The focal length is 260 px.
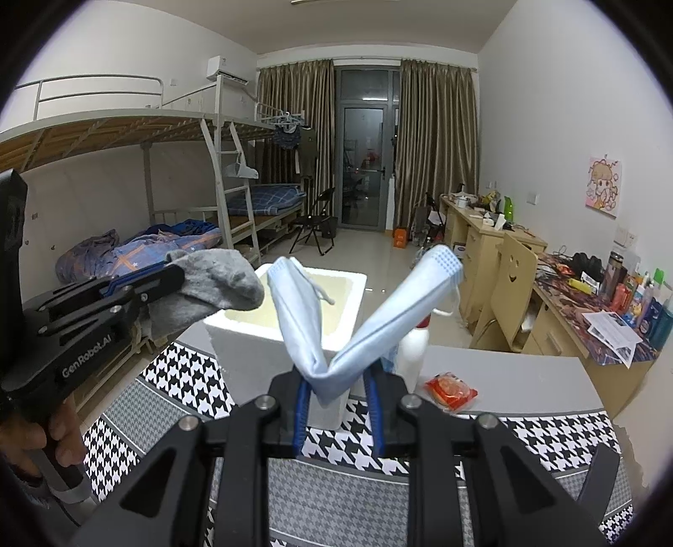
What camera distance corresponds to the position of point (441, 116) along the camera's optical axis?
2.76 m

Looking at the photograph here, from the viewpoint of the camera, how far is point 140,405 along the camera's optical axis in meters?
0.30

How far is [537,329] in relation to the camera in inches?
29.32

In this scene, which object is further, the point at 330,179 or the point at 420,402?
the point at 330,179

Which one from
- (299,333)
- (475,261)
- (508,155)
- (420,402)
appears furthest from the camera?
(508,155)

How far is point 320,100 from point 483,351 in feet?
12.53

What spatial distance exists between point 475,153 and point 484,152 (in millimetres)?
194

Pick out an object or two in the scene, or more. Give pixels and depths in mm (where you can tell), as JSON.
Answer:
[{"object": "dark phone", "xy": [597, 471]}, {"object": "white pump bottle", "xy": [414, 349], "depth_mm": 293}, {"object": "light blue face mask", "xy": [395, 307], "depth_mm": 102}, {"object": "white foam box", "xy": [252, 341], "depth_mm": 261}, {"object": "red packet", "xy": [449, 389], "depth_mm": 353}, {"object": "houndstooth cloth", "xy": [177, 378], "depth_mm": 373}]

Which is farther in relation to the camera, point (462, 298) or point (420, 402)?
point (462, 298)

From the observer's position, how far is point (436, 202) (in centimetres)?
328.8

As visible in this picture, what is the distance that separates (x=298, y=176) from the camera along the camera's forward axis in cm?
352.0

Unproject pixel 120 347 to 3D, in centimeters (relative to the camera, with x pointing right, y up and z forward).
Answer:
(-10.9, -3.1, 9.3)

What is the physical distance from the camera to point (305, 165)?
322.3 cm

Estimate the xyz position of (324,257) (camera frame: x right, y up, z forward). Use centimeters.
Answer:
(-13.9, 32.9, 288.9)

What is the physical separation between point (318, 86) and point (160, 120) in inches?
105.51

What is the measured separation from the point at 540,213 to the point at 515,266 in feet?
3.46

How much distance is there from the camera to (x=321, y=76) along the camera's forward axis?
9.203 feet

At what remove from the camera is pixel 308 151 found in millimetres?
3123
